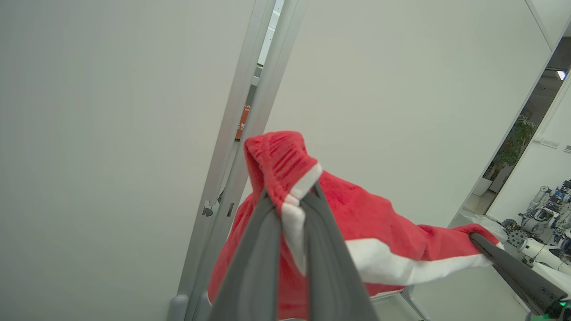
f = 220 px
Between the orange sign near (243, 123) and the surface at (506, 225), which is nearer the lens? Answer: It's the orange sign near (243, 123).
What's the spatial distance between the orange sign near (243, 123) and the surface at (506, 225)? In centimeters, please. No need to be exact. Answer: Around 407 centimeters, point to point.
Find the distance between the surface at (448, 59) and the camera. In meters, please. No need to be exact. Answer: 0.54 meters, roughly.
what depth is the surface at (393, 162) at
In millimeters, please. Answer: Approximately 612 millimeters.
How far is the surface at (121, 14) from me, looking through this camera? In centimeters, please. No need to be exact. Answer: Somewhere near 28 centimeters.
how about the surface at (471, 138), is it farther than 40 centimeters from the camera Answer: Yes.
